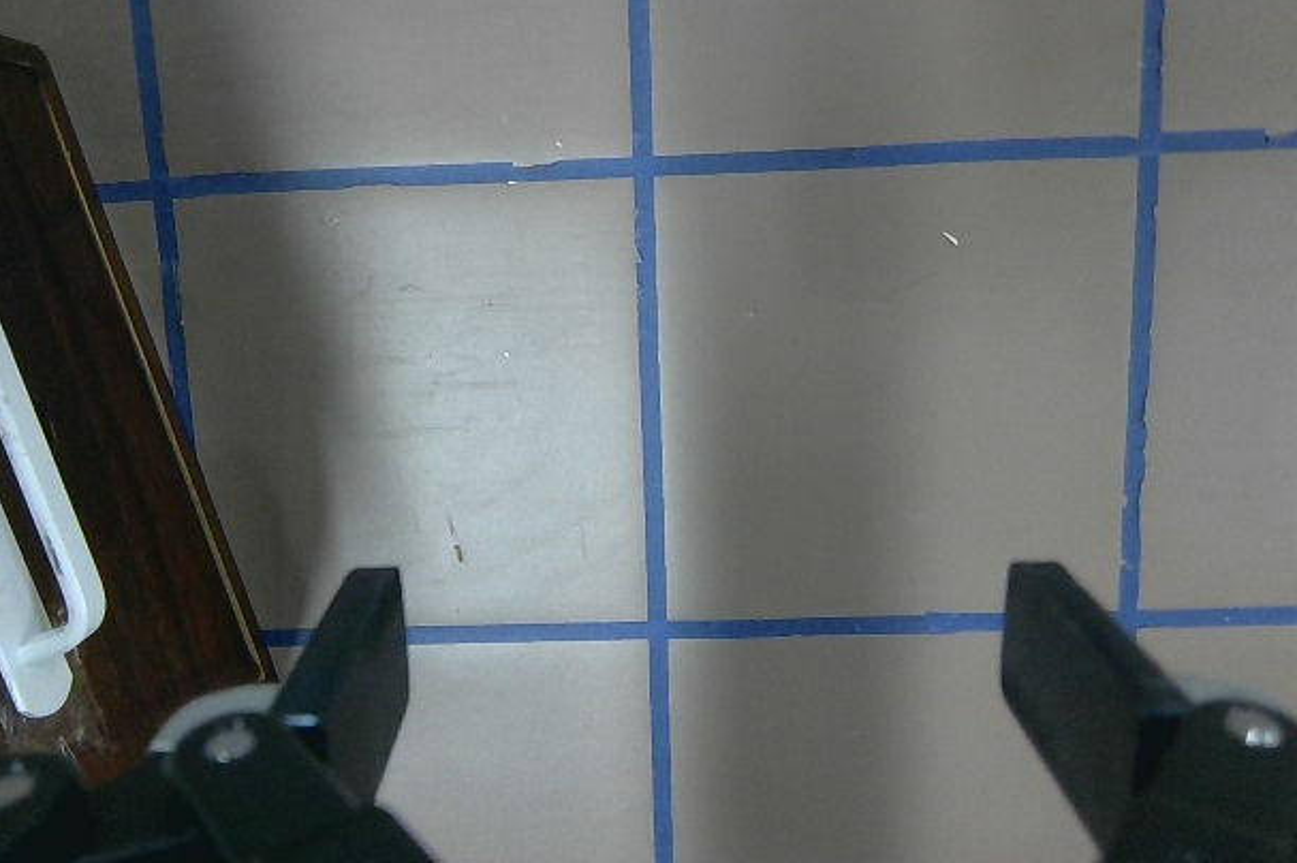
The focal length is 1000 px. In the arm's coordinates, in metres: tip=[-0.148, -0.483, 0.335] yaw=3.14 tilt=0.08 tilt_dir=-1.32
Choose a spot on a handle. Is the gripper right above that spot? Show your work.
Handle: at (26, 644)
Going straight down, the gripper lands at: (683, 334)
Gap right in the image ≈ -0.235 m
Gap up in the image ≈ -0.086 m
Image right, in the arm's axes = (cos(yaw), sin(yaw)) = (cos(3.14), sin(3.14)) = (-1.000, 0.002)
Image up, in the arm's axes = (-sin(yaw), cos(yaw)) = (-0.002, -1.000)
Move = gap right × image right + gap up × image up = -0.235 × (-1.000, 0.002) + (-0.086) × (-0.002, -1.000) = (0.235, 0.086) m
New position = tip + move = (-0.148, -0.483) + (0.235, 0.086) = (0.087, -0.397) m
Length of the move = √(0.235² + 0.086²) = 0.250 m
Lined up (within 0.02 m)? 0.250 ≥ 0.02, so no
